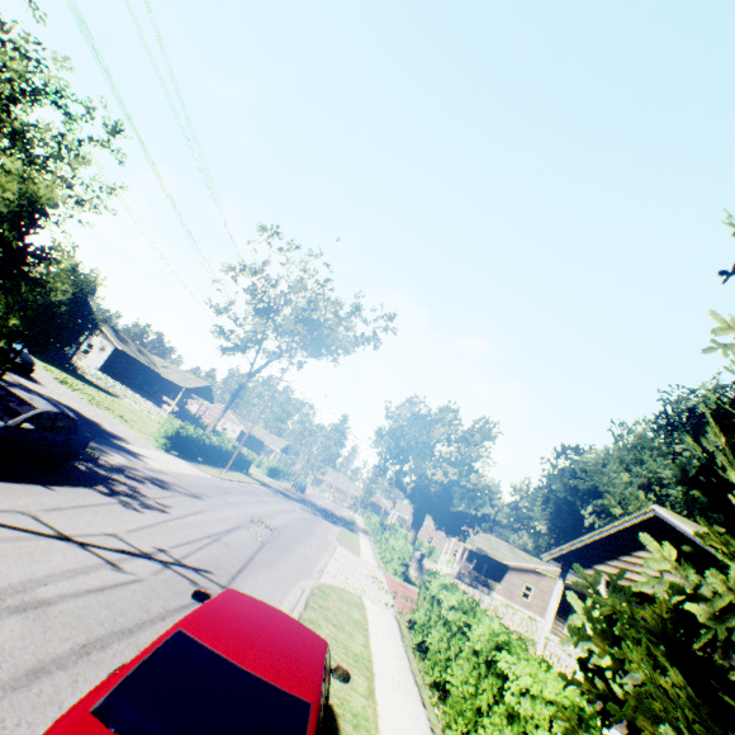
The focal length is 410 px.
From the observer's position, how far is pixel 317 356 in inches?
1754

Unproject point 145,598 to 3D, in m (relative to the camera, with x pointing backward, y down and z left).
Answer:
(-6.93, 4.01, 3.85)

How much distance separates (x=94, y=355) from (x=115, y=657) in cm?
5063

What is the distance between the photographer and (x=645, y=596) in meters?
12.0

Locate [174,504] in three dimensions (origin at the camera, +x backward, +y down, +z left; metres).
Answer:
(-14.30, 4.91, 6.87)

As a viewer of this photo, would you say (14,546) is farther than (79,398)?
No

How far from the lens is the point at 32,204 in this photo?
17.8m

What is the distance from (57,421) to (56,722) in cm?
1008

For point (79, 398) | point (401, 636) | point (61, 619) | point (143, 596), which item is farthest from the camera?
point (79, 398)

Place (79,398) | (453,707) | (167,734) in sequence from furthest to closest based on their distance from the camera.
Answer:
(79,398), (453,707), (167,734)

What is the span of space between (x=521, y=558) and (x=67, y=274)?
2016 inches

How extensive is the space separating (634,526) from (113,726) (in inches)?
557

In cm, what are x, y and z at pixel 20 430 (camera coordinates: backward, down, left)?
(-927, 146, 797)

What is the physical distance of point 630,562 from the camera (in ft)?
40.0

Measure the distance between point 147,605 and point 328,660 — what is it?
3836 mm

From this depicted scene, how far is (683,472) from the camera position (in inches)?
204

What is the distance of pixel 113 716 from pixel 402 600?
18.8 m

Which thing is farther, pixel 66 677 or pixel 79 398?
pixel 79 398

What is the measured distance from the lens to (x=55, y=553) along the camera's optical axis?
6.88 metres

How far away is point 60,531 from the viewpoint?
776cm

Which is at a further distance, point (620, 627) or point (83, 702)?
point (620, 627)

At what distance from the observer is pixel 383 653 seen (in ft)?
33.2

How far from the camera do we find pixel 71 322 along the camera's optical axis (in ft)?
54.3
